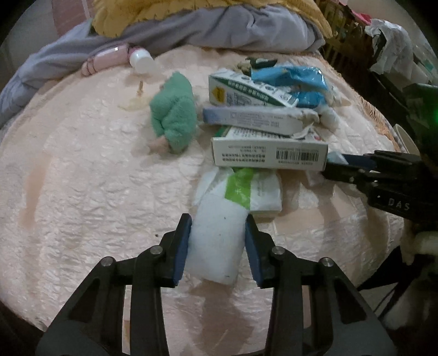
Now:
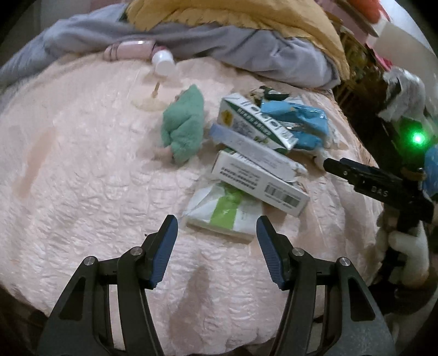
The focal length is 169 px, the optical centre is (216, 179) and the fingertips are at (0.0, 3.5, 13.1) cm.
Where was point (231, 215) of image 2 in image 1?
[245, 194]
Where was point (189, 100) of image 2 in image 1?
[175, 86]
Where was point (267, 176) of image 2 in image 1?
[273, 142]
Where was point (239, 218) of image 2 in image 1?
[256, 195]
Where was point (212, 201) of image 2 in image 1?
[221, 183]
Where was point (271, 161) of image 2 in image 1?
[272, 120]
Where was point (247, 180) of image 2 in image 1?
[254, 155]
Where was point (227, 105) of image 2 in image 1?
[215, 81]
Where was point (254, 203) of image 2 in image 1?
[268, 174]
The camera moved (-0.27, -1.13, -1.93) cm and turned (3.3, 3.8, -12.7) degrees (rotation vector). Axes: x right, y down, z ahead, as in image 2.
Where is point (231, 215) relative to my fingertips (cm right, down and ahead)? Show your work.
Same point in image 1: (245, 194)
Lens distortion: small
Corrected for the turn = (245, 194) rotated by (-3.3, -3.8, 12.7) degrees = (229, 208)
Shift in y = 208 - 215 = -7 px, too small to triangulate
Estimated depth ≈ 16.4 cm
Right of the camera = (x - centre x) · depth / focal length = (231 - 216) · 16.4 / 169 = 1.5 cm
Down from the camera = (y - centre y) · depth / focal length = (215 - 179) · 16.4 / 169 = 3.5 cm
Offset = (right, down, depth) - fingertips = (1.5, 3.5, 16.4) - (0.0, 3.5, 13.1) = (1.5, 0.0, 3.3) cm
Between the fingers? no
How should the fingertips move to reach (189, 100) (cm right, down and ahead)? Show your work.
Same point in image 1: (175, 86)
Lens distortion: too large to triangulate
Estimated depth ≈ 21.7 cm
Right of the camera ≈ -3.8 cm
Down from the camera ≈ -11.0 cm
Offset = (right, down, depth) - fingertips = (-3.8, -11.0, 21.7) - (0.0, 3.5, 13.1) = (-3.8, -14.5, 8.6) cm
Between the fingers? no
